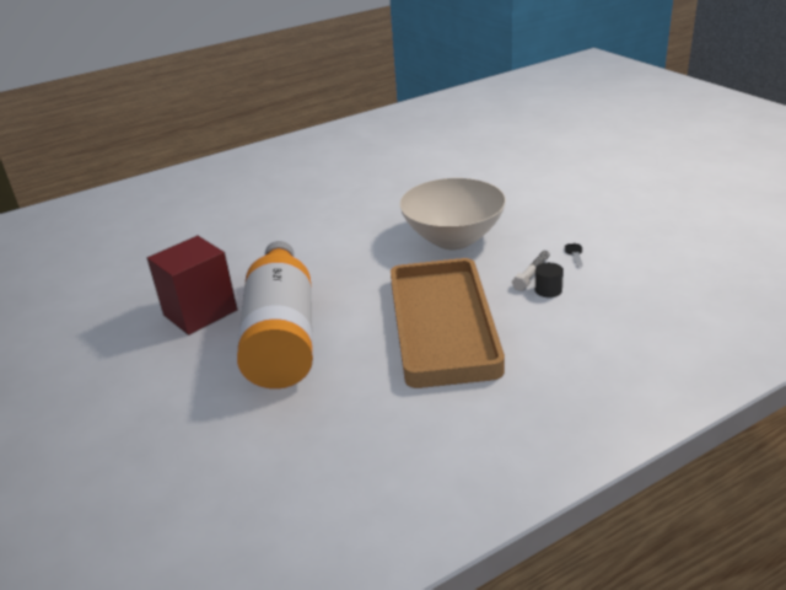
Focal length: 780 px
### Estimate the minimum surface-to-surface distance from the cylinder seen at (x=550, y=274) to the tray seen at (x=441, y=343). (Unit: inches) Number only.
2.1

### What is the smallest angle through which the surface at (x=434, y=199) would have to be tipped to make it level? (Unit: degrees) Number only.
57

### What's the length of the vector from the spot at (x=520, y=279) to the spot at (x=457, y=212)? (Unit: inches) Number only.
6.1

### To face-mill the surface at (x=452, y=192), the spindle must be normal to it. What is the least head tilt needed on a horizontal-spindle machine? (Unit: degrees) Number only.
29

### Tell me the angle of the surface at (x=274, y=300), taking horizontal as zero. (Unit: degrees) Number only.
6

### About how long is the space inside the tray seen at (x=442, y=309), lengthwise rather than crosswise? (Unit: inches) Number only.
6.4

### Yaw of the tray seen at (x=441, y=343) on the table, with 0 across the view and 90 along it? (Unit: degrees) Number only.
86

